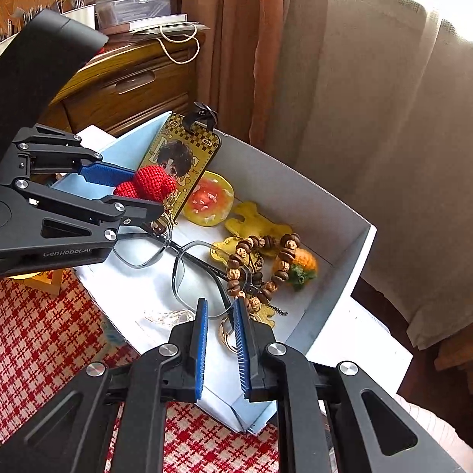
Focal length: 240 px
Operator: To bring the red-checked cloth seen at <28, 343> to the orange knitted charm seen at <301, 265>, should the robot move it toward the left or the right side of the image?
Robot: right
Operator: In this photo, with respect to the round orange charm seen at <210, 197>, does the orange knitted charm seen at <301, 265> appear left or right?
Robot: right
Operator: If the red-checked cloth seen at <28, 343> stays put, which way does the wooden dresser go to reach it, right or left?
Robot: left
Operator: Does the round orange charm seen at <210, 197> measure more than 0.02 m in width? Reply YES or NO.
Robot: YES
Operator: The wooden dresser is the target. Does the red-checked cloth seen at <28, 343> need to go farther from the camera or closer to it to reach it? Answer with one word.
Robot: farther
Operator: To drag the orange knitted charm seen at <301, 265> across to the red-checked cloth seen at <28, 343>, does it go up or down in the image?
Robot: down
